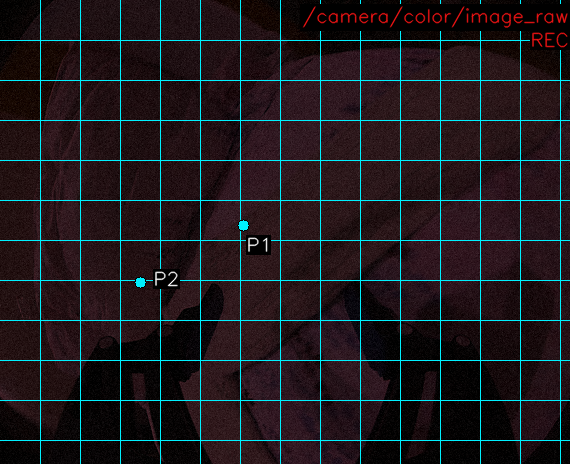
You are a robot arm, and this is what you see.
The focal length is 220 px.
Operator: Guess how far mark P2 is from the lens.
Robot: about 287 millimeters
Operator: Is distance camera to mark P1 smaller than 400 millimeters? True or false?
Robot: true
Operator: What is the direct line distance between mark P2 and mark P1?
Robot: about 228 millimeters
